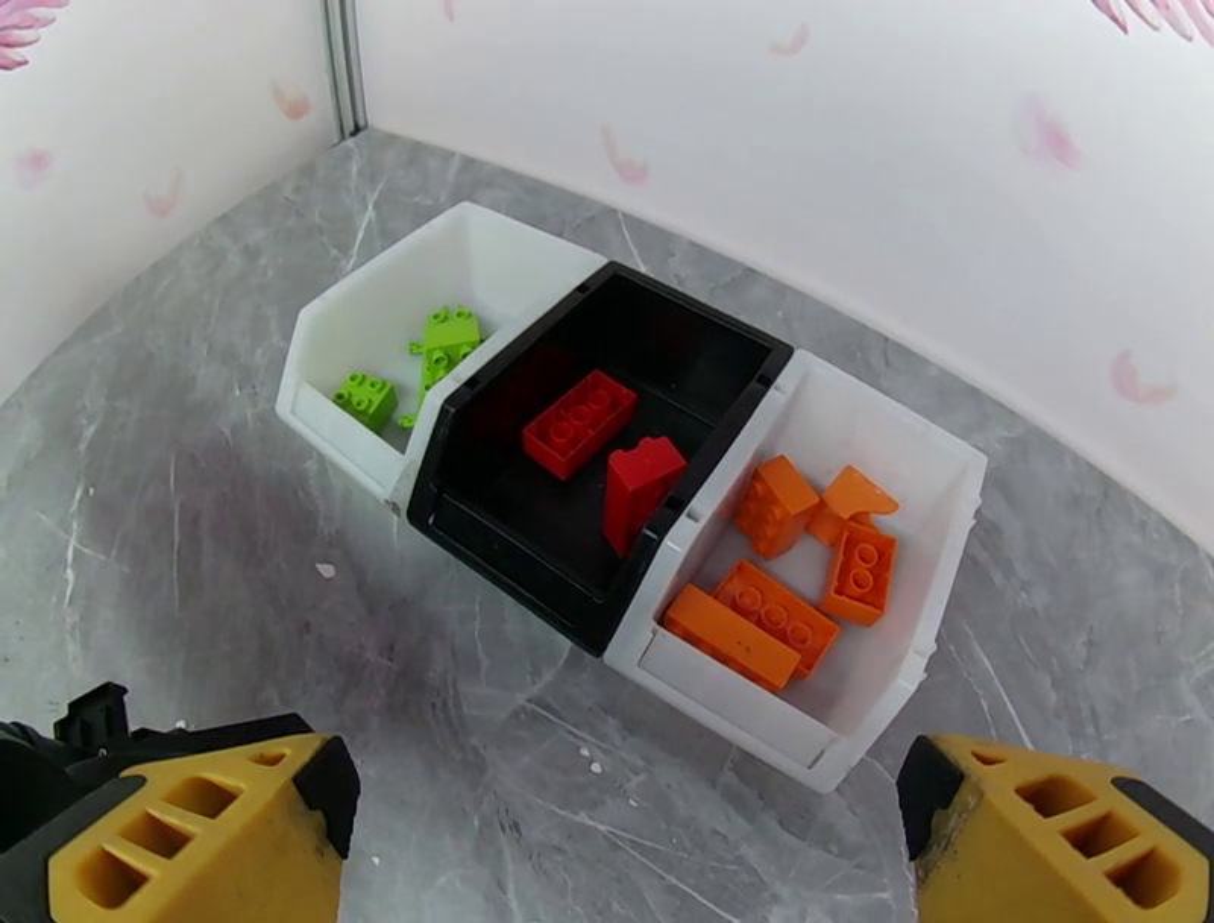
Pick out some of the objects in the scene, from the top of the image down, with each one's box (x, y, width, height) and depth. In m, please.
1. white plastic bin: [276, 203, 329, 303], 0.405 m
2. black plastic bin: [408, 264, 384, 392], 0.371 m
3. green toy brick: [410, 305, 73, 62], 0.387 m
4. white plastic bin: [605, 351, 381, 440], 0.336 m
5. green toy brick: [398, 351, 56, 79], 0.373 m
6. red toy brick: [524, 370, 112, 110], 0.357 m
7. green toy brick: [332, 372, 66, 61], 0.360 m
8. red toy brick: [602, 437, 85, 120], 0.285 m
9. orange toy brick: [736, 455, 85, 105], 0.310 m
10. orange toy brick: [807, 466, 91, 81], 0.329 m
11. orange toy brick: [819, 522, 78, 103], 0.318 m
12. orange toy brick: [713, 560, 126, 119], 0.300 m
13. orange toy brick: [662, 584, 139, 108], 0.281 m

